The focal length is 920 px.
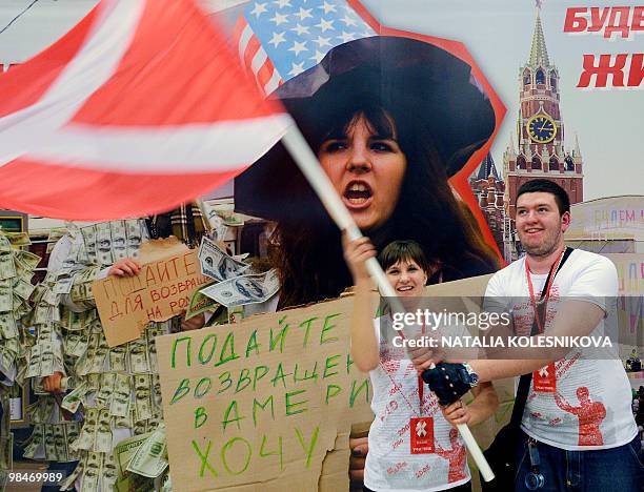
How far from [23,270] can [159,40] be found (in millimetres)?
1207

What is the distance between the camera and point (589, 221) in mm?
3256

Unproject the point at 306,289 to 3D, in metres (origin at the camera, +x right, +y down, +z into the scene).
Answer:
(-0.06, 0.16, 3.43)

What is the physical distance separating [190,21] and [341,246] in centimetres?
99

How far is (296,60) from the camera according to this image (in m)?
3.23

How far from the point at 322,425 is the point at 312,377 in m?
0.18

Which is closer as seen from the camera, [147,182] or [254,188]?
[147,182]

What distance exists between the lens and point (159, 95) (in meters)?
2.73

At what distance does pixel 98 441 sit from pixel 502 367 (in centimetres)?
157

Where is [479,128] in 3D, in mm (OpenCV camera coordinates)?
(560, -418, 3270)

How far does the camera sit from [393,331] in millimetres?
3164

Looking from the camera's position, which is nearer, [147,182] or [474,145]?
[147,182]

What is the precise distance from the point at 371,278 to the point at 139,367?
1.00 metres

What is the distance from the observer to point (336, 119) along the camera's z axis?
333 centimetres

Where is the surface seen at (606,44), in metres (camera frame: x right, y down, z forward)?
(0.99, -0.70, 3.20)

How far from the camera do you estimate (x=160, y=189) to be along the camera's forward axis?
2617 millimetres

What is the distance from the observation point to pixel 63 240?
349 cm

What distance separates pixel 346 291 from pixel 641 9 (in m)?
1.43

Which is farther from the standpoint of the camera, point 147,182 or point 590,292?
point 590,292

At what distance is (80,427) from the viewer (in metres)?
3.55

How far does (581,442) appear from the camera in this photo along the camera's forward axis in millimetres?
3105
